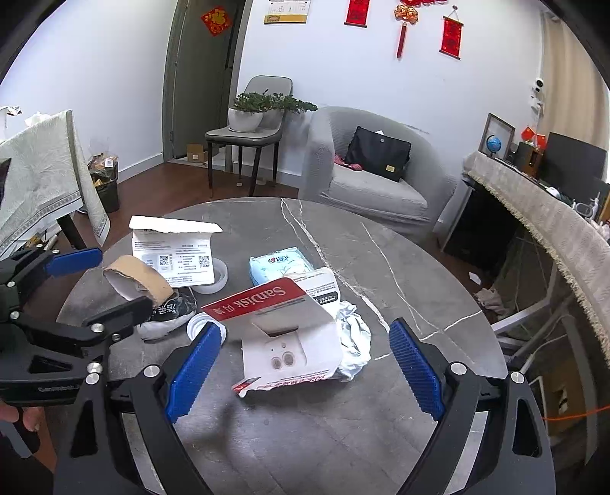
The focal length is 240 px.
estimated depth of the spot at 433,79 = 98 centimeters
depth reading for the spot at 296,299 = 13 centimeters
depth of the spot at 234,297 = 13 centimeters
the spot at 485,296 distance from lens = 102 centimeters
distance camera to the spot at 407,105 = 115 centimeters
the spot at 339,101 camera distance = 127 centimeters
